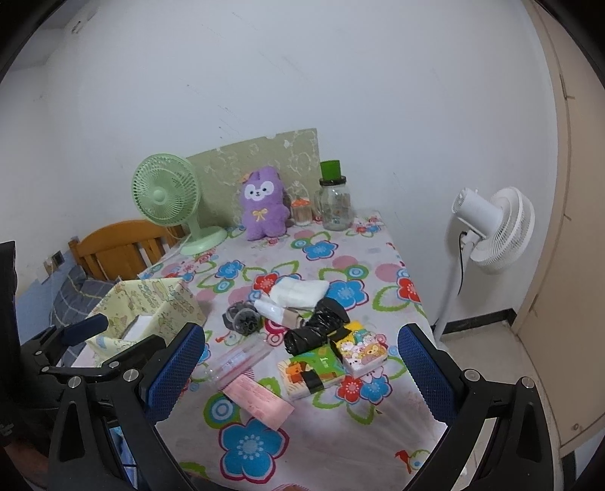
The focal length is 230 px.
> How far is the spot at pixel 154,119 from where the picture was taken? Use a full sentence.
In this image, the depth of the spot at pixel 154,119 is roughly 60.9 cm.
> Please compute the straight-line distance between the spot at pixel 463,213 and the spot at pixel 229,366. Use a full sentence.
The direct distance between the spot at pixel 463,213 and the spot at pixel 229,366 works out to 67.9 cm.
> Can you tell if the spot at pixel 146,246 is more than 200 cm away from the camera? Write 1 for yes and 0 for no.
0
